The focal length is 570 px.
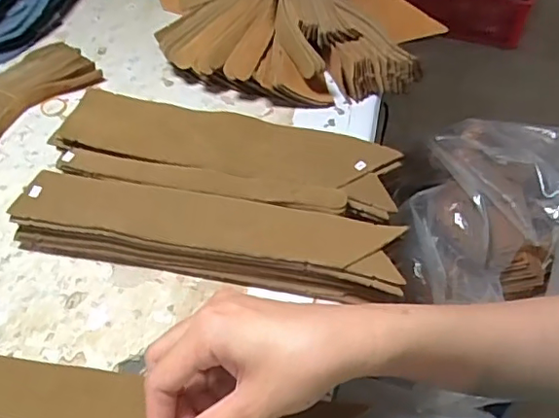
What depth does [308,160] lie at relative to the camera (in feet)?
1.286

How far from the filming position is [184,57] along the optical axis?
471 mm

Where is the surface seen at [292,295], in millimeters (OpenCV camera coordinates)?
(9, 56, 371)

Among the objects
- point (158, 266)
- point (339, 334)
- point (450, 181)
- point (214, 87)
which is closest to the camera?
point (339, 334)

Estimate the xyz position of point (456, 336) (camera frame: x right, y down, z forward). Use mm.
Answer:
(97, 70, 305)

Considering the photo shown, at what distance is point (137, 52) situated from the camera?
52.4cm

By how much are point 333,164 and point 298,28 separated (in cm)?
13.2

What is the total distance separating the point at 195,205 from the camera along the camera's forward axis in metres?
0.371

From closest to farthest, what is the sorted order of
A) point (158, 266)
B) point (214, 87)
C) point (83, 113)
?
point (158, 266), point (83, 113), point (214, 87)

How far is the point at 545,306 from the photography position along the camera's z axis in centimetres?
34.7

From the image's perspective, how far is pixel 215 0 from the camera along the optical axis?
487 mm

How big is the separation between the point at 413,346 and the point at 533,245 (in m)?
0.438

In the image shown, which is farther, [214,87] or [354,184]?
[214,87]

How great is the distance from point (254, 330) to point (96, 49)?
0.357 m

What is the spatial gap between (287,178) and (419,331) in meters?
0.141

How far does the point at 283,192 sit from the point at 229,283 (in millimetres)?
69

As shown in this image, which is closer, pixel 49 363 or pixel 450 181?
pixel 49 363

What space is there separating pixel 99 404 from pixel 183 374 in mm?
73

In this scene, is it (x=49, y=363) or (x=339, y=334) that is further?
(x=49, y=363)

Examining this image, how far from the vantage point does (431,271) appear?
60.6cm

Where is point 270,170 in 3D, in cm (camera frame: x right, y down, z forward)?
(-0.6, -2.6, 38.7)

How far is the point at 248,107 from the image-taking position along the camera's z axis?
0.485 m

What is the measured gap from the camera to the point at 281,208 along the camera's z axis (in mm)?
371
